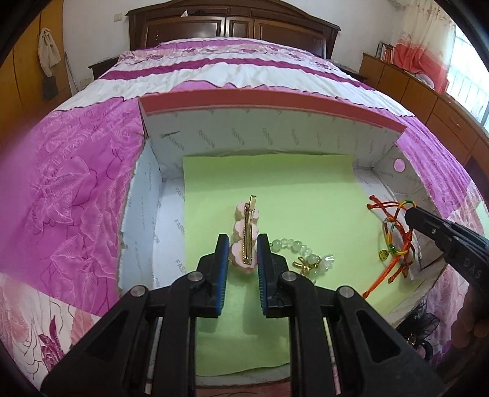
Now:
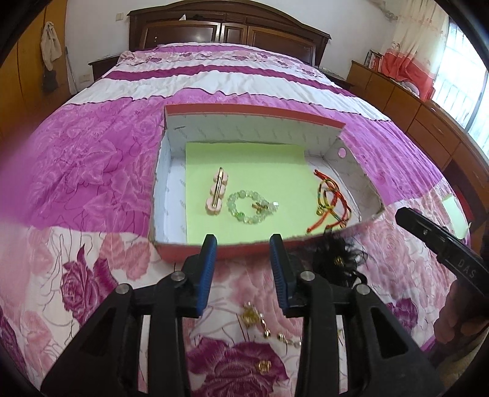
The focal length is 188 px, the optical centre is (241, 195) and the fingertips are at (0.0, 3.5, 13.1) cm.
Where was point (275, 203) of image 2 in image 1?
[329, 257]
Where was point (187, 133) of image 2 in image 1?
[183, 142]
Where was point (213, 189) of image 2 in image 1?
[241, 230]
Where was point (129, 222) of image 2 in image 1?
[101, 298]
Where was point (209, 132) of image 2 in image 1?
[219, 139]
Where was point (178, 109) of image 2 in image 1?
[162, 103]
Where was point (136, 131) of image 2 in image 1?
[117, 141]
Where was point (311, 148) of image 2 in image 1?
[361, 158]
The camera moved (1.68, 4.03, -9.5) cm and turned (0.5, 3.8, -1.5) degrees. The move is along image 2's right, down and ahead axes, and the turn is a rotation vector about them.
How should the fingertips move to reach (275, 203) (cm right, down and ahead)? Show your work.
Match in image 1: (329, 257)
Lens distortion: too large to triangulate
Estimated depth ~ 22.5 cm
Right of the camera = (x - centre x) * depth / focal length = (275 - 241) * 22.5 / 188 = 4.1 cm
Down from the camera = (y - centre y) * depth / focal length = (203 - 195) * 22.5 / 188 = 1.0 cm
From the fingertips = (right, down, depth) - fingertips = (4.1, 1.0, 22.5) - (0.0, 3.5, 13.1) = (4.1, -2.5, 9.4) cm
Is that point where the fingertips would close? no
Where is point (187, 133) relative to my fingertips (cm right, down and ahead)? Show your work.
Match in image 1: (183, 142)
Lens distortion: too large to triangulate
Estimated depth ~ 23.7 cm
Right of the camera ~ -7.2 cm
Down from the camera ~ -8.4 cm
From the fingertips = (right, down, depth) - fingertips = (-7.2, -8.4, 23.7) - (0.0, 3.5, 13.1) = (-7.2, -11.9, 10.6) cm
Is that point where the fingertips would close? no
